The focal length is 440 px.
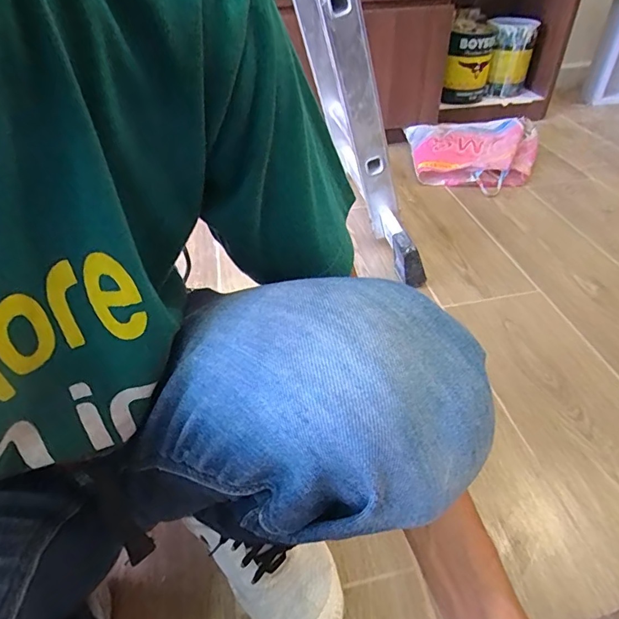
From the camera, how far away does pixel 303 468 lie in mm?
158

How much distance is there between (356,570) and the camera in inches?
19.26

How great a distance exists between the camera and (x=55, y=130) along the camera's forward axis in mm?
173

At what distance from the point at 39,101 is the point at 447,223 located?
0.949 meters

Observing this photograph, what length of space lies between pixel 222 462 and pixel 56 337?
0.108 meters

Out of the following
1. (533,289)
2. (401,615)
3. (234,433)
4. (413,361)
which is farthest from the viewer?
(533,289)

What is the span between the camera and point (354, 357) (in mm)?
154

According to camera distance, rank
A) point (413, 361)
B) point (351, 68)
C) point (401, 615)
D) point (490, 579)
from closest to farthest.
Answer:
1. point (413, 361)
2. point (490, 579)
3. point (401, 615)
4. point (351, 68)

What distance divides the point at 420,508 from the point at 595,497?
51.9cm

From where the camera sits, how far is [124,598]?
47.4 centimetres

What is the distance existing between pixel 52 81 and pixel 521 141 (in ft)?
4.265

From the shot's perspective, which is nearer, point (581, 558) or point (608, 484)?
point (581, 558)

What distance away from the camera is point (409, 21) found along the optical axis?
1.206 metres

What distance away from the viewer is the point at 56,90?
16.6 centimetres

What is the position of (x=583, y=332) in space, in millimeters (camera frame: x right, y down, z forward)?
(489, 41, 759)

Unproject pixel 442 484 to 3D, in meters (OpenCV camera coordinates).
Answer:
(0.051, 0.067, 0.163)

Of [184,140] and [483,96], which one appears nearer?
[184,140]

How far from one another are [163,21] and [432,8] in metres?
1.257

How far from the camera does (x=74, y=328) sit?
229 mm

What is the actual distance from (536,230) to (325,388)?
1002mm

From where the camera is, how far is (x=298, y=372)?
0.159 m

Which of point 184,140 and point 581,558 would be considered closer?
point 184,140

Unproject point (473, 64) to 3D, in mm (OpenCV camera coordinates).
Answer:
(518, -773, 1369)
